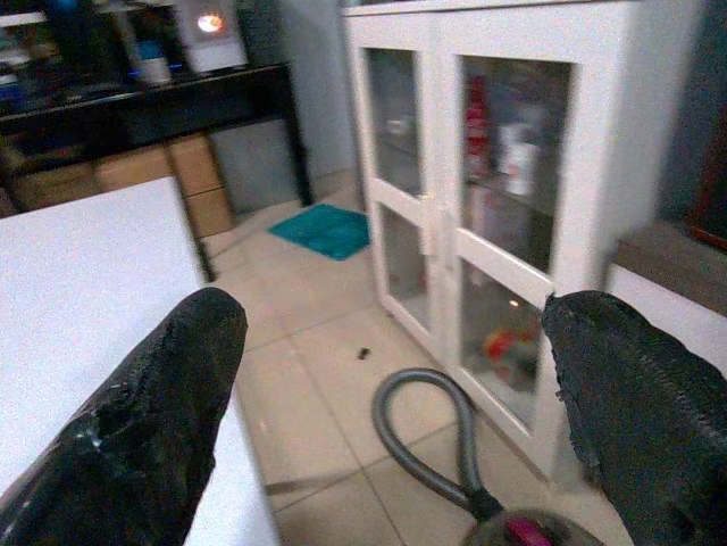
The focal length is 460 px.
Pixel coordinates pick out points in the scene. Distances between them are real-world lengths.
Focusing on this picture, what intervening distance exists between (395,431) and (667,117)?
30.62 inches

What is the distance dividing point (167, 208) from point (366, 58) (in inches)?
23.72

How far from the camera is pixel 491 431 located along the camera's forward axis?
98.0 cm

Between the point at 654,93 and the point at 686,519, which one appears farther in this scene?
the point at 654,93

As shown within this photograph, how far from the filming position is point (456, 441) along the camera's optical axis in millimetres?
977

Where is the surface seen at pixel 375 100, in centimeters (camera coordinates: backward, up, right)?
(-101.1, 36.6, 2.6)

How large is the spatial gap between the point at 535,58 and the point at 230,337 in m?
0.598

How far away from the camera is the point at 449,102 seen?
759 mm

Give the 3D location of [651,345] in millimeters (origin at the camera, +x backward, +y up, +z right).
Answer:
(-72, -12, 45)

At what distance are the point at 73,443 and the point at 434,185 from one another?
852 mm

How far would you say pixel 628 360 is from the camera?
7.3 cm

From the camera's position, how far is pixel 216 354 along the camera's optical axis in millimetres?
86

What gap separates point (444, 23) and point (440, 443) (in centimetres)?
79.7

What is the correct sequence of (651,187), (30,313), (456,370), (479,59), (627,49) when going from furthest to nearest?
(456,370) → (479,59) → (651,187) → (627,49) → (30,313)

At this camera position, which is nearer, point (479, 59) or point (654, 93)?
point (654, 93)

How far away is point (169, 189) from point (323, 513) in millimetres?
668

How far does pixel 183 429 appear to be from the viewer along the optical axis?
70mm

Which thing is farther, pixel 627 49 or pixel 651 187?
pixel 651 187

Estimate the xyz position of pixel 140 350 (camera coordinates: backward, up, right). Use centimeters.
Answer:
(-7.3, -1.3, -3.5)

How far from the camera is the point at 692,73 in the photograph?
517mm

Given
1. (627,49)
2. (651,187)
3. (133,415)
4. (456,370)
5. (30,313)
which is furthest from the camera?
(456,370)

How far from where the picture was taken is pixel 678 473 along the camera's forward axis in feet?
0.206

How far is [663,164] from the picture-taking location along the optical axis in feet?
1.835
